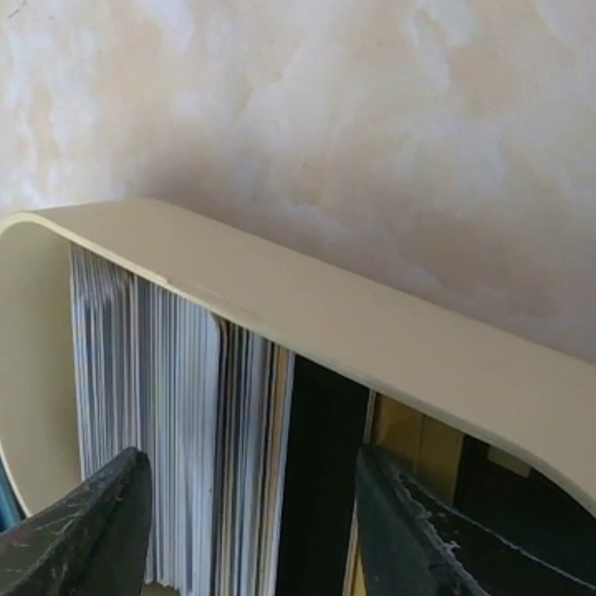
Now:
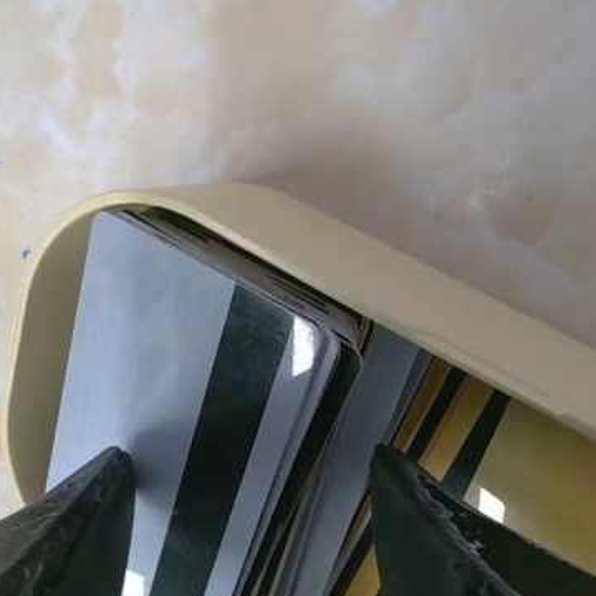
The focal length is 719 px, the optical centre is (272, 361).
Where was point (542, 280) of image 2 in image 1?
[331, 235]
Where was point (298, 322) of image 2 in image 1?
moved
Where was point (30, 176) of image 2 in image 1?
hidden
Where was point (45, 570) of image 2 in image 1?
on the gripper
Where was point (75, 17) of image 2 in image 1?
[27, 104]
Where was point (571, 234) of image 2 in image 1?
[339, 189]
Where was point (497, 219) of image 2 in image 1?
[291, 190]
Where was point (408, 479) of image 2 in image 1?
on the gripper
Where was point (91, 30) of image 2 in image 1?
[37, 111]
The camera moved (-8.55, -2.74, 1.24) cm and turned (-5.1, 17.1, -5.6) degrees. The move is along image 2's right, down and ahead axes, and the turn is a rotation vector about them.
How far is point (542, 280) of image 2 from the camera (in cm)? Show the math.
In image 1: (331, 235)
Lens distortion: small
Without the rotation = (331, 235) rotated by (5.1, -17.1, 5.6) degrees = (129, 160)
Parallax in x = 129 - 542 = -413 px
Pixels from centre = 129 - 272 = -143 px
Depth = (focal length × move right - pixels from centre × move ahead) / parallax = (719 × (-8.55) - (-143) × 1.24) / (-413) = (-6147.45 - (-177.32)) / (-413) = -5970.13 / (-413) = 14.5 cm
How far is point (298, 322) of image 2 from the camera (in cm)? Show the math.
In image 1: it moved, so can't triangulate
Depth by eye ≈ 12.1 cm
